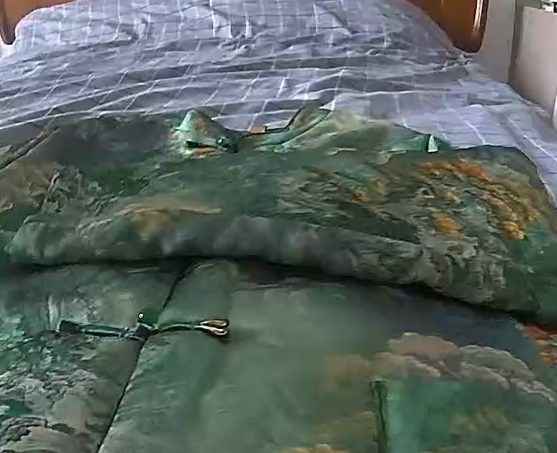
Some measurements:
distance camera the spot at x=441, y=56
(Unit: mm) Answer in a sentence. The spot at x=441, y=56 sits 1401 mm from the camera.
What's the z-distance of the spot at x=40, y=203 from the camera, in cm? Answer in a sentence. In this image, the depth of the spot at x=40, y=203 is roughly 36.4 cm.
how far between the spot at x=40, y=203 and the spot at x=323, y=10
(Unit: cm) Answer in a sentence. Between the spot at x=40, y=203 and the spot at x=323, y=10, the distance is 131.2 cm.
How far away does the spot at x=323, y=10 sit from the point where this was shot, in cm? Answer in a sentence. From the lens, the spot at x=323, y=10 is about 146.6 cm away.
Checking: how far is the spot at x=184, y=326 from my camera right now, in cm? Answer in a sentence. Along the camera's viewing axis, the spot at x=184, y=326 is 23.4 cm out.
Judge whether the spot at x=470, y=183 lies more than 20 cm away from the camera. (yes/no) Yes.
